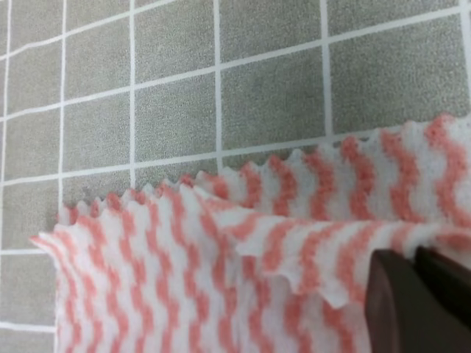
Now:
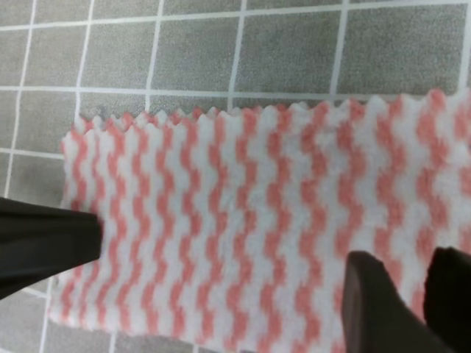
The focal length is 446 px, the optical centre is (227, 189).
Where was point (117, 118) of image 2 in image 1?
[102, 199]
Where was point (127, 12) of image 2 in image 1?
[99, 88]
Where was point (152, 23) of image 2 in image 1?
[126, 93]
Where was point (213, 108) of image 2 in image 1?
[201, 172]
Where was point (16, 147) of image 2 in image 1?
[2, 247]
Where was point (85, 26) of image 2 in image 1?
[59, 109]
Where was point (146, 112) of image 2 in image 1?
[131, 188]
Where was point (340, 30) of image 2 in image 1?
[324, 66]
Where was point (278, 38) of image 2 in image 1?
[259, 87]
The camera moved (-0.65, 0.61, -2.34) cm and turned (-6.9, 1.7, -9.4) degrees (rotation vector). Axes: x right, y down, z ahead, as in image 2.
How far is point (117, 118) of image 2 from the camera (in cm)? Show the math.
Same point in image 1: (102, 199)
Lens distortion: small
Without the rotation = (102, 199) rotated by (6.9, -1.7, 9.4) degrees = (91, 123)
Disparity in x = 91 − 117 = -26 px
Pixels from centre = 91 − 227 = -136 px
Depth = (focal length × move right − pixels from centre × move ahead) / disparity = (446 × (-0.65) − (-136) × (-2.34)) / (-26) = (-289.9 − 318.24) / (-26) = -608.14 / (-26) = 23.4 cm
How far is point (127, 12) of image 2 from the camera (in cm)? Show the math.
Same point in image 1: (99, 88)
Lens distortion: small
Without the rotation = (99, 88) rotated by (6.9, -1.7, 9.4) degrees = (103, 7)
Disparity in x = 103 − 127 = -24 px
Pixels from centre = 103 − 227 = -124 px
Depth = (focal length × move right − pixels from centre × move ahead) / disparity = (446 × (-0.65) − (-124) × (-2.34)) / (-24) = (-289.9 − 290.16) / (-24) = -580.06 / (-24) = 24.2 cm
